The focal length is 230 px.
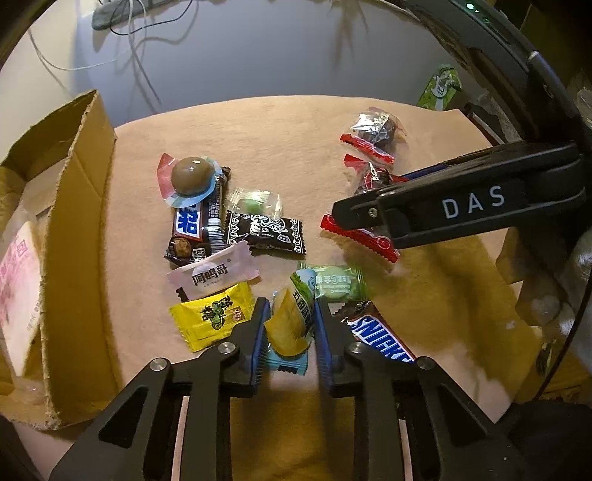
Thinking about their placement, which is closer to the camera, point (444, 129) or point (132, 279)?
point (132, 279)

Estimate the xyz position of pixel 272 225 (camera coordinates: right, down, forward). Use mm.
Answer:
(-12, -11, 136)

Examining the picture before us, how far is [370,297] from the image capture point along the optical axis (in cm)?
13.5

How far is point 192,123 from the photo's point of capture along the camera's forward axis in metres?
0.182

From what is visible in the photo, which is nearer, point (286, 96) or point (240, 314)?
point (240, 314)

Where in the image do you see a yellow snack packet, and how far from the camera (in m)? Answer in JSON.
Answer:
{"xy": [290, 323], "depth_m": 0.102}

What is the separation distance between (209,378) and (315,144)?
19.1 centimetres

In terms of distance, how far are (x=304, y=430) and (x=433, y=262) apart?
0.150 metres

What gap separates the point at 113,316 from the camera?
10.3 cm

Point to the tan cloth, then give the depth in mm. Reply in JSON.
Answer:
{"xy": [296, 125], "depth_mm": 199}

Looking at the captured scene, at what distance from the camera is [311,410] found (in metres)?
0.100

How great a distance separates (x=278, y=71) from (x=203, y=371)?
700mm

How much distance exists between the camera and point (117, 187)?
5.52 inches

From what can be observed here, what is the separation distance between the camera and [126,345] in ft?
0.319

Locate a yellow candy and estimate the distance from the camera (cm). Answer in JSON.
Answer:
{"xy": [210, 320], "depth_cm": 10.9}

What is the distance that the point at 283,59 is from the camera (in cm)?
47.7

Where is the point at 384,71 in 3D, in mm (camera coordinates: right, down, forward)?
(320, -599, 567)

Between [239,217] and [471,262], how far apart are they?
0.663 feet

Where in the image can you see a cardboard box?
[74, 259]

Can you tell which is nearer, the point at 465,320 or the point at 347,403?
the point at 347,403

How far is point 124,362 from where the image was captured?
0.092 metres
